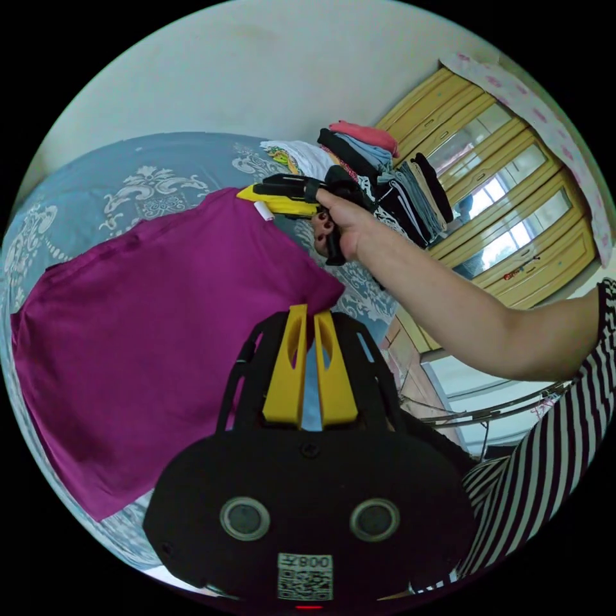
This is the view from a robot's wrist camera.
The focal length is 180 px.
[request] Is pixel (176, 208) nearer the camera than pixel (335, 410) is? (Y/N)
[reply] N
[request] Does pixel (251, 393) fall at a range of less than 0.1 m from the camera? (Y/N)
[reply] Y
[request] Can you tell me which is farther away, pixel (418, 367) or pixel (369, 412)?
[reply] Comparing pixel (369, 412) and pixel (418, 367), the more distant object is pixel (418, 367).
